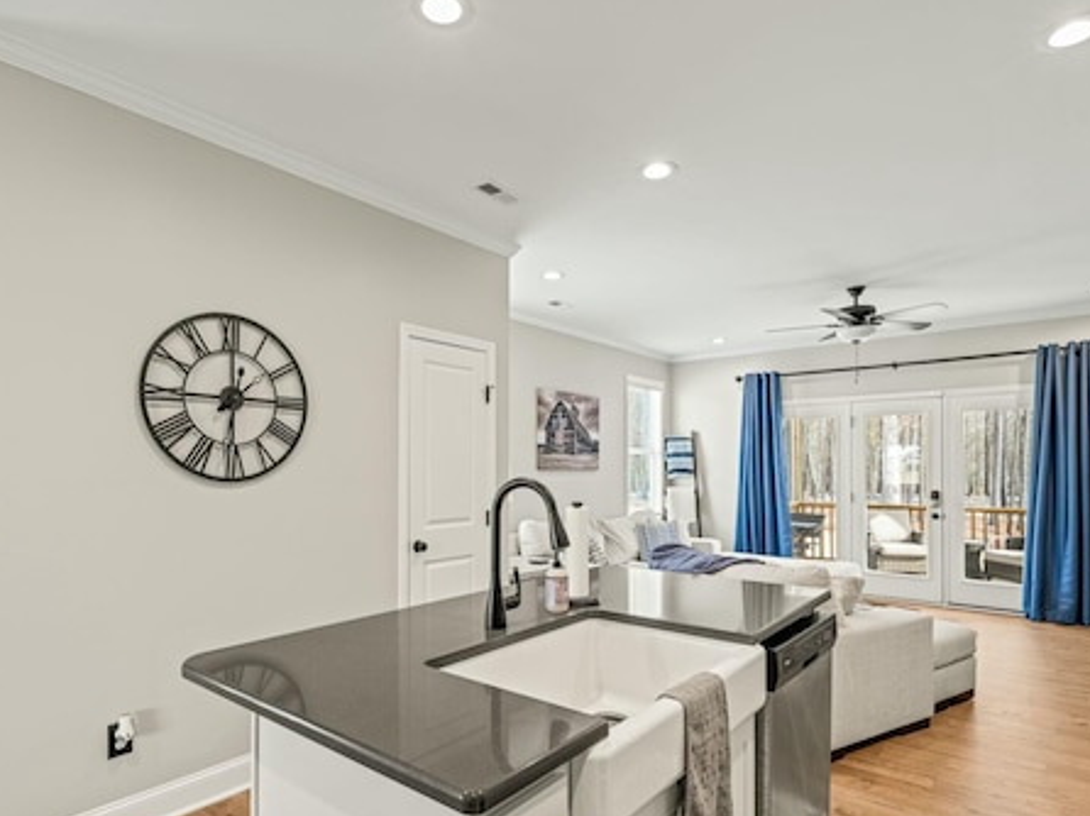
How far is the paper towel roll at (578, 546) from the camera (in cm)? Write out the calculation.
Edge pixels: (575, 501), (578, 604)
True span: about 30.5 cm
Span in the image = sqrt((578 - 575)^2 + (604 - 501)^2) = 103 px
Focal length: about 660 px
Depth = focal length * true span / span in the image = 660 * 30.5 / 103 = 195.4 cm
